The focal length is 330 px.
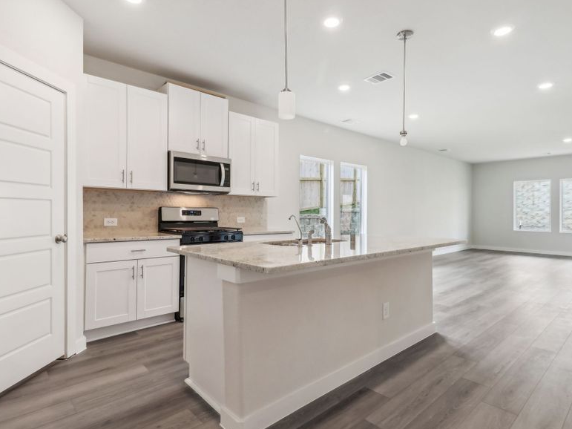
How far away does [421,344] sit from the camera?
2.80m

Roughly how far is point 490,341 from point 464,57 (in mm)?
2691

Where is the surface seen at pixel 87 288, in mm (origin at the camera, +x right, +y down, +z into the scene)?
(-1658, 619, 2829)

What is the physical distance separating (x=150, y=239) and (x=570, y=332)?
403 cm

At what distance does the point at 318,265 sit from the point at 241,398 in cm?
78

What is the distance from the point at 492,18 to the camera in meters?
2.61

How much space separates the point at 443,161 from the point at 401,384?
7.93 meters

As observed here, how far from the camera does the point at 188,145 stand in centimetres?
367

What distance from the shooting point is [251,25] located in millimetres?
2802

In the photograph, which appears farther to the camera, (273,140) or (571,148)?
(571,148)

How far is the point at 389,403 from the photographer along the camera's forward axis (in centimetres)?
194

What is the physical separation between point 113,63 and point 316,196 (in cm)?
341

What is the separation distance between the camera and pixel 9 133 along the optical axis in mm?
2106

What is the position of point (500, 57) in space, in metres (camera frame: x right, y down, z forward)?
(2.12, -1.55, 3.25)

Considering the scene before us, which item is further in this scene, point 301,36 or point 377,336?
point 301,36

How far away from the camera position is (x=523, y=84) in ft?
12.8

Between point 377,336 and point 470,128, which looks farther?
point 470,128

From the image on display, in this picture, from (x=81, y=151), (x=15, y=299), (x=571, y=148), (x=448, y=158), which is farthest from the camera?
(x=448, y=158)

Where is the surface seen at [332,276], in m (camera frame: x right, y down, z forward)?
(0.30, 0.39, 2.10)

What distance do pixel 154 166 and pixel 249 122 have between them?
1384 millimetres

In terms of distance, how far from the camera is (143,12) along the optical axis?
2.65m

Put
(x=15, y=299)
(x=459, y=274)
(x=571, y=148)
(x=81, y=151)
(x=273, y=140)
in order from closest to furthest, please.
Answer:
(x=15, y=299) → (x=81, y=151) → (x=273, y=140) → (x=459, y=274) → (x=571, y=148)

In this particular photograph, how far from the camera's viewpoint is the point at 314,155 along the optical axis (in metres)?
5.54
